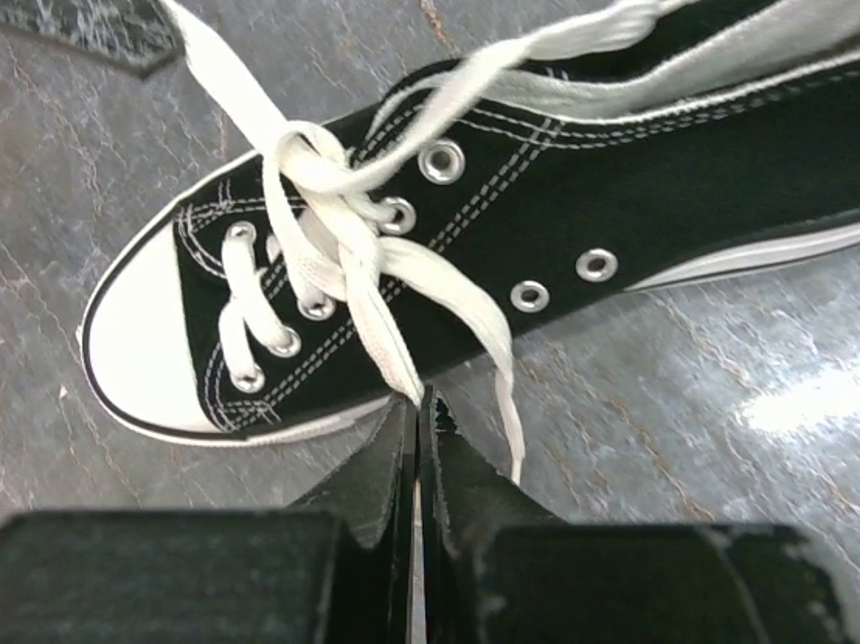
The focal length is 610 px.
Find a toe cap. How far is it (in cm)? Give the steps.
Pixel: (134, 339)
Opposite edges: (120, 261), (159, 435)
Apparent size = √((159 - 120)² + (435 - 261)²) = 178 px
True size ≈ 5.7 cm
Depth = focal length × true size / apparent size = 610 × 5.7 / 178 = 19.5 cm
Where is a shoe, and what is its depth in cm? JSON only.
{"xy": [648, 141], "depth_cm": 12.1}
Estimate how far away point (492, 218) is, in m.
0.135
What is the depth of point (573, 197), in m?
0.129
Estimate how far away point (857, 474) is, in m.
0.158
